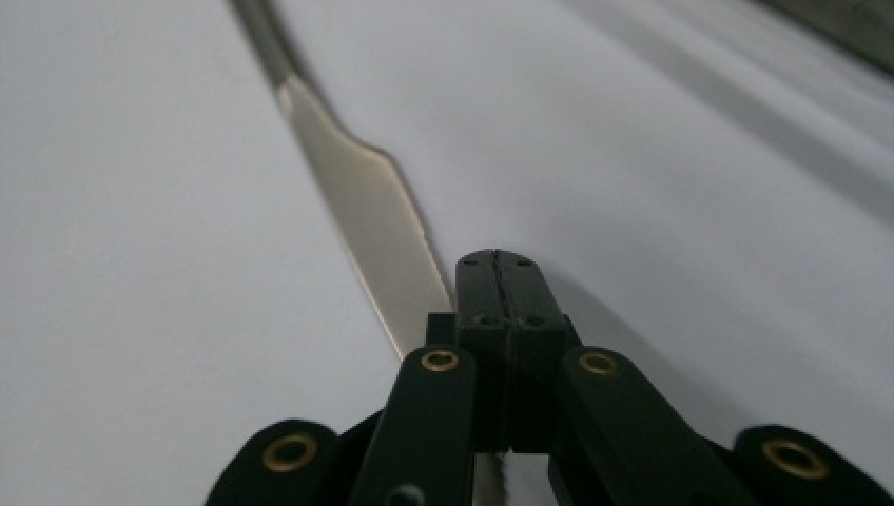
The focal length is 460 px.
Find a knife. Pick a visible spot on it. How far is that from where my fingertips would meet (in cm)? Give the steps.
Where the fingertips would meet: pixel (482, 279), depth ≈ 11.2 cm
Knife: pixel (361, 184), depth ≈ 12.5 cm
Ahead = object depth − fingertip depth = 12.5 − 11.2 = 1.3 cm
Right of the fingertips ≈ -3.2 cm
Down from the fingertips ≈ -2.5 cm
Straight-line distance = √(ahead² + right² + down²) = √(1.3² + (-3.2)² + (-2.5)²) = 4.3 cm
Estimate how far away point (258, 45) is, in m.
0.145
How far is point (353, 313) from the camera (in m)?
0.115
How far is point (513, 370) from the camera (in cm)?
7.3
